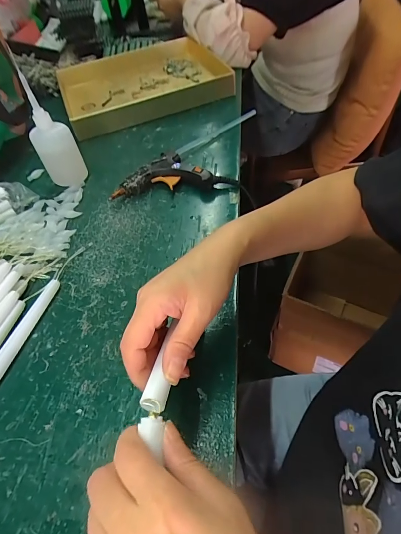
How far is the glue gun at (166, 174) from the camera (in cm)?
47.4
